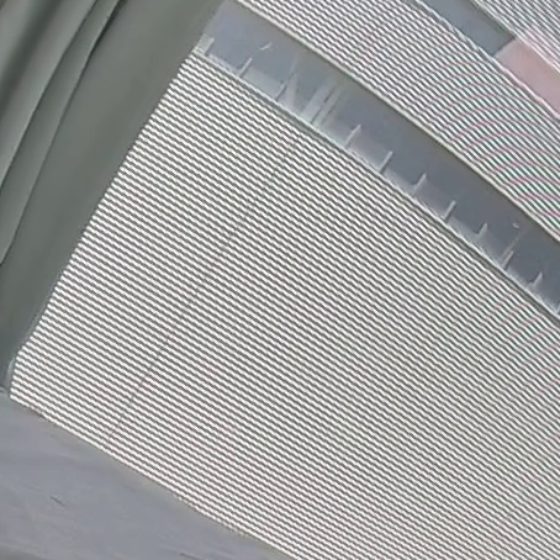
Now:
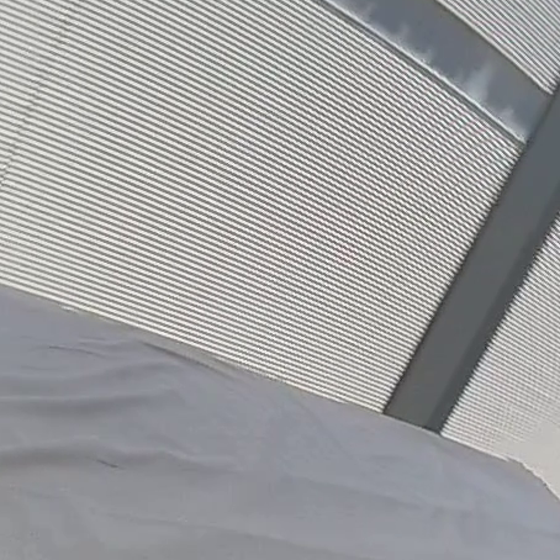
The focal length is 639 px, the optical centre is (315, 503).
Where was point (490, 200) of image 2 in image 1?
out of view
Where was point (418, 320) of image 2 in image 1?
out of view
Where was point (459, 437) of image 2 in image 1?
out of view
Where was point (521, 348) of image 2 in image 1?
out of view
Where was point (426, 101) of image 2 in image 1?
out of view
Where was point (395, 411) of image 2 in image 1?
out of view
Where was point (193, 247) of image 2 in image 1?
[334, 481]
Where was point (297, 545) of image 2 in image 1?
out of view
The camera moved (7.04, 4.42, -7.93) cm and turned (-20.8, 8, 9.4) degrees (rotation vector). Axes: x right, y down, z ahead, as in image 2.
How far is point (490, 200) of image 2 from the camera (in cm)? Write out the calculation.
Match in image 1: out of view, so can't triangulate
Depth by eye ≈ 145.8 cm
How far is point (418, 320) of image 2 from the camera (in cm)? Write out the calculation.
Match in image 1: out of view, so can't triangulate
Depth by eye ≈ 156.0 cm
